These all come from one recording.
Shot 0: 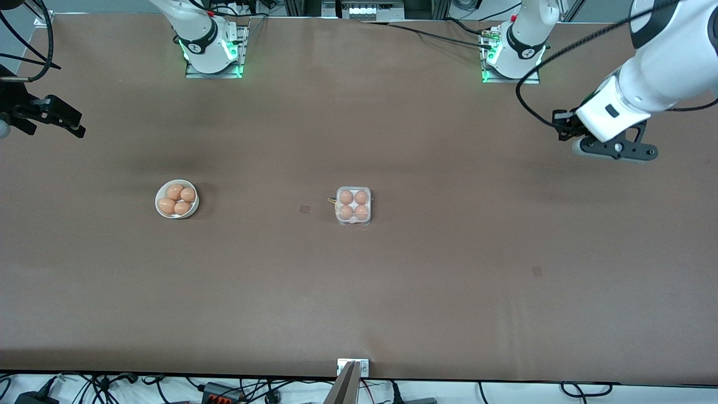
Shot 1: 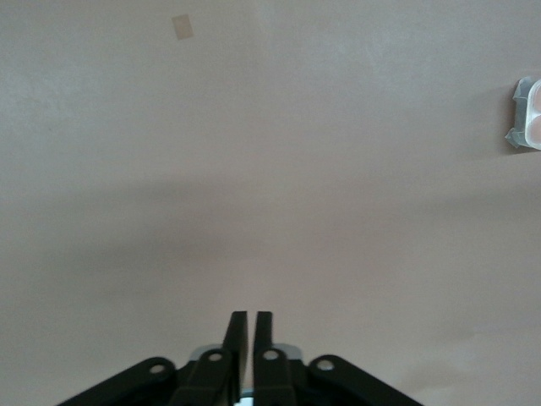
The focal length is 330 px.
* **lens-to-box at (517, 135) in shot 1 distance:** 19.5 inches
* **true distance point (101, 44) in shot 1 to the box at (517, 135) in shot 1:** 24.8 inches
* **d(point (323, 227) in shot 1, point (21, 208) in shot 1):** 19.4 inches
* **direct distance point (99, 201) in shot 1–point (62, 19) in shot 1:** 10.4 inches
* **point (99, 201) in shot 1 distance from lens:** 20.6 inches
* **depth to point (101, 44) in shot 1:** 18.1 inches
